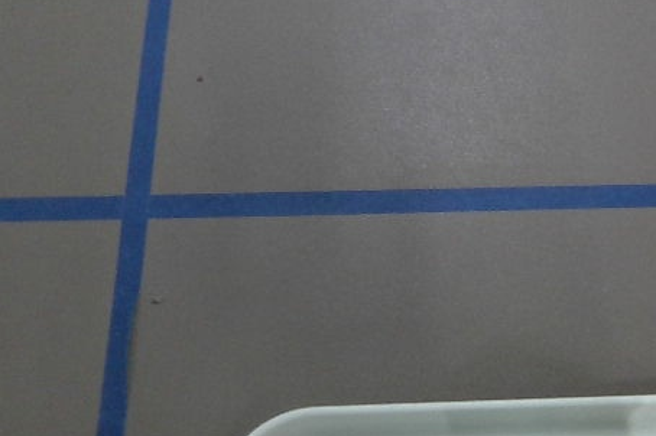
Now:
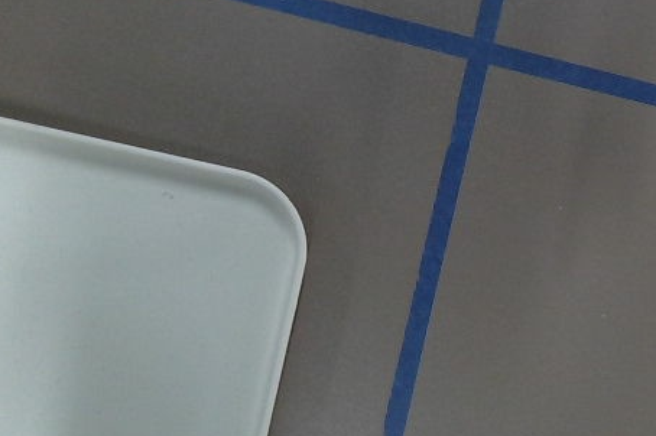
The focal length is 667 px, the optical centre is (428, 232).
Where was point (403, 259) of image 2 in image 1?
out of view
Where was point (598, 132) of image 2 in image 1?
out of view
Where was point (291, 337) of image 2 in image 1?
out of view
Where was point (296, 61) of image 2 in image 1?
out of view
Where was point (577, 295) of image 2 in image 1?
out of view
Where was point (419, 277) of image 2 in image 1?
out of view
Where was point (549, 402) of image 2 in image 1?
out of view
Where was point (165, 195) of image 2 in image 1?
out of view
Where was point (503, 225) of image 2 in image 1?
out of view
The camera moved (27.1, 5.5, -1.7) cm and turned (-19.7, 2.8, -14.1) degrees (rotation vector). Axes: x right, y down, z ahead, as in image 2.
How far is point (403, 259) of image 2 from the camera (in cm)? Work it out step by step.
In image 1: out of view, so can't triangulate
Depth by eye ≈ 30.9 cm
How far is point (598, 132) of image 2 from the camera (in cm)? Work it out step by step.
In image 1: out of view, so can't triangulate
Depth by eye ≈ 31.5 cm
